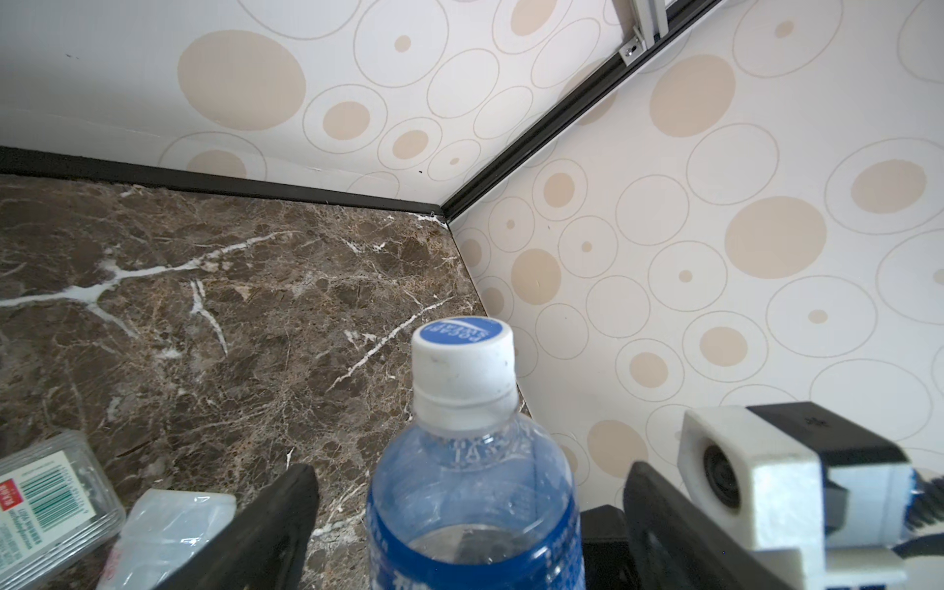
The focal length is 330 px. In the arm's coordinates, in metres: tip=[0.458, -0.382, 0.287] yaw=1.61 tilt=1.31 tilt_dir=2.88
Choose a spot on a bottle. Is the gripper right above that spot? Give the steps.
Bottle: at (473, 513)
Where the gripper would land: (468, 481)
Offset right in the picture ~ -0.008 m
Offset up in the picture ~ -0.009 m
Picture right, in the arm's axes = (cos(yaw), sin(yaw)) = (cos(1.61), sin(1.61)) = (-0.039, 0.999)
Picture up, in the arm's axes = (-sin(yaw), cos(yaw)) = (-0.999, -0.039)
Move = offset right * picture right + offset up * picture up = -0.008 * (-0.039, 0.999) + (-0.009) * (-0.999, -0.039) = (0.009, -0.008) m
Goal = tip + move = (0.458, -0.382) + (0.009, -0.008) = (0.467, -0.390) m
Distance to move = sqrt(0.009**2 + (-0.008)**2) = 0.012 m
Lined up (within 0.02 m)? 0.012 < 0.02, so yes
